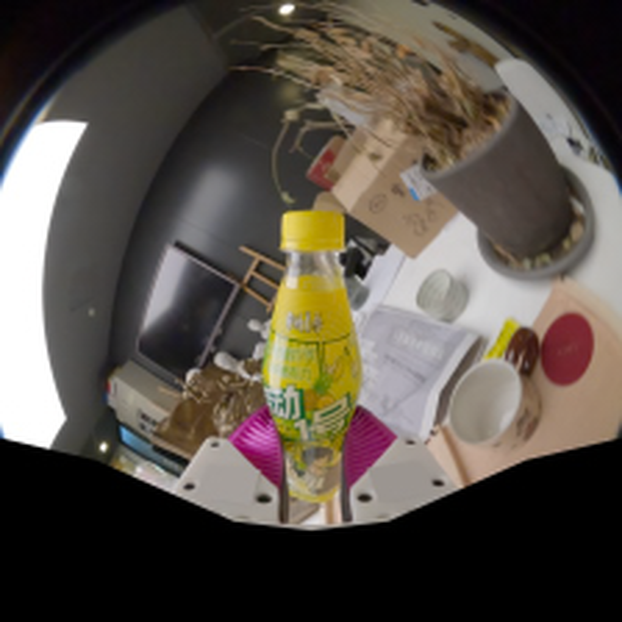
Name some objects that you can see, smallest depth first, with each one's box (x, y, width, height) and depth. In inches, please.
- yellow snack wrapper: [483, 319, 36, 42]; 9.7 in
- cardboard box: [333, 125, 125, 133]; 19.6 in
- brown paper bag: [153, 361, 111, 97]; 24.2 in
- wooden easel: [239, 247, 47, 64]; 87.8 in
- black television: [136, 244, 103, 136]; 92.7 in
- cardboard box: [108, 361, 72, 78]; 97.9 in

